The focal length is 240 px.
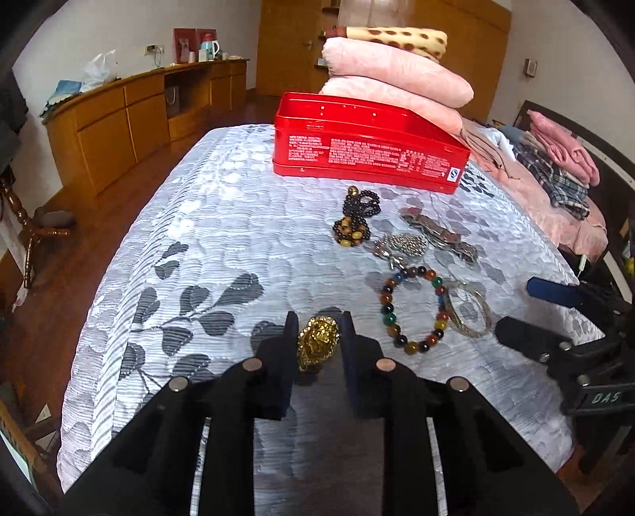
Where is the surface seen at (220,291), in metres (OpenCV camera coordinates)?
(-0.064, 0.020, 0.148)

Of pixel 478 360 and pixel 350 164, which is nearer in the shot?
pixel 478 360

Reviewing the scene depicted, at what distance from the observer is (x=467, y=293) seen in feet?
0.566

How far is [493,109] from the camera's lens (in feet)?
7.468

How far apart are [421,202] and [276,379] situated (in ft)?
0.840

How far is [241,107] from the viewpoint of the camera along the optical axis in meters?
2.334

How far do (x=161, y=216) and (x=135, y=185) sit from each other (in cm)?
129.5

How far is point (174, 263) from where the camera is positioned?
158 mm

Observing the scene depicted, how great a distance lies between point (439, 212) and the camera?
25.4cm

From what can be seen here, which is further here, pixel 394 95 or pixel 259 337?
pixel 394 95

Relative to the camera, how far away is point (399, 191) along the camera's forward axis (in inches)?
10.67

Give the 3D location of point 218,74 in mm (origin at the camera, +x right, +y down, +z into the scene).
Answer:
(-944, -1750, 1654)

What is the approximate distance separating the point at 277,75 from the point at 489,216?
4141mm

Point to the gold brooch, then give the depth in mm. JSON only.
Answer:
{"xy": [317, 343], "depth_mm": 112}

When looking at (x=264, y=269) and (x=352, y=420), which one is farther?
(x=264, y=269)

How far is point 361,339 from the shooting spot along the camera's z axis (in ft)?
0.297

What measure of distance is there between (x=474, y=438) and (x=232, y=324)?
0.130 metres

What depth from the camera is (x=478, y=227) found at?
0.244 m
